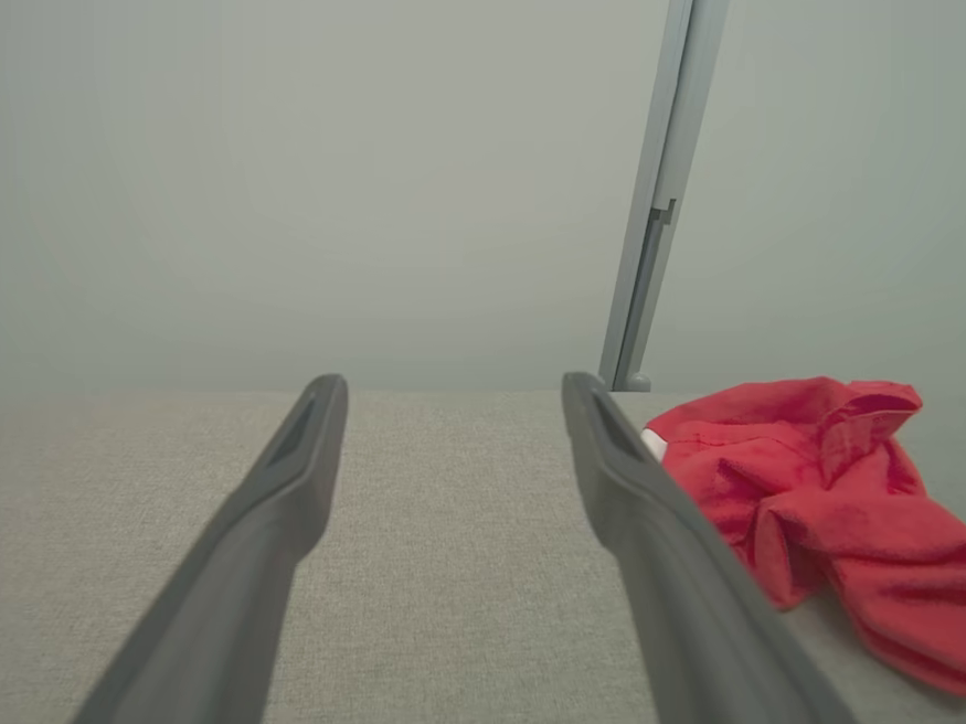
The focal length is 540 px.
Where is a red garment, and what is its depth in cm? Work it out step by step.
Position in the image: (789, 466)
Opposite edges: (768, 383), (904, 671)
Span in pixels = √((904 − 768)² + (671 − 383)²) = 318 px
Actual span ≈ 15.6 cm
Depth = focal length × actual span ÷ span in pixels = 540 × 15.6 ÷ 318 = 26.5 cm
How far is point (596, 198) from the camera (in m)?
0.689
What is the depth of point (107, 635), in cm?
22.7
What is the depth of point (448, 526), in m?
0.298
